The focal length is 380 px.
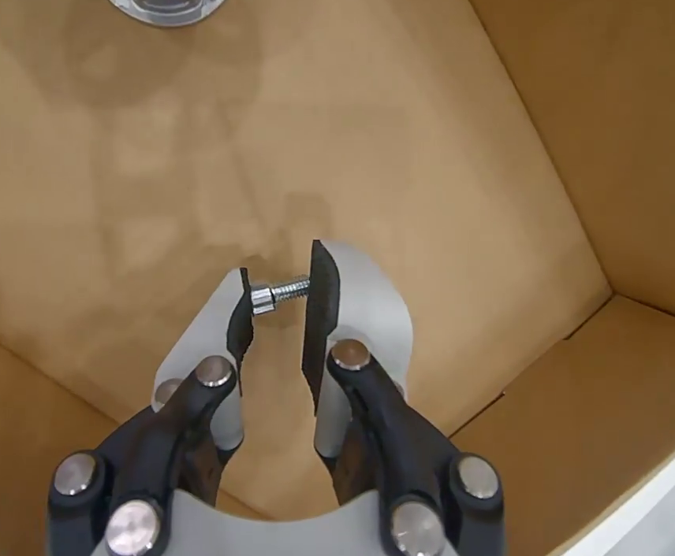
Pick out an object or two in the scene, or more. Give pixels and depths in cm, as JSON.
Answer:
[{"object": "small bolt", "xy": [280, 293], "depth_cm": 12.0}]

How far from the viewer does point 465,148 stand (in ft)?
0.529

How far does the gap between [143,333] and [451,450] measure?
0.117 metres

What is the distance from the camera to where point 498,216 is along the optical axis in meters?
0.178

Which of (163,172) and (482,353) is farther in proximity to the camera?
(482,353)

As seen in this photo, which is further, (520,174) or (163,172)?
(520,174)

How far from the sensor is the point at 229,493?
0.182 m

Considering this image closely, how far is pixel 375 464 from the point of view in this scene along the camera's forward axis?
0.071 meters

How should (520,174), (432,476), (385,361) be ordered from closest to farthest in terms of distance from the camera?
(432,476) < (385,361) < (520,174)

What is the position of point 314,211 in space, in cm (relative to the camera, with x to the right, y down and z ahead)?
(-1.0, -2.4, 14.9)

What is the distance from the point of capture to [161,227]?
13.1cm

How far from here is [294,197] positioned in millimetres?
144

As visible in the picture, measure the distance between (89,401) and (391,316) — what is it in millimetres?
128

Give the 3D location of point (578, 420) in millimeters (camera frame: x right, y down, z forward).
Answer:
(106, 64, 180)

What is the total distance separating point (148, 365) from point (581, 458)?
181 millimetres

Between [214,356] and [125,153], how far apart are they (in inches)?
3.20

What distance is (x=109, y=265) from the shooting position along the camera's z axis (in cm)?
12.9

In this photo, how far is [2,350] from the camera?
0.127 meters
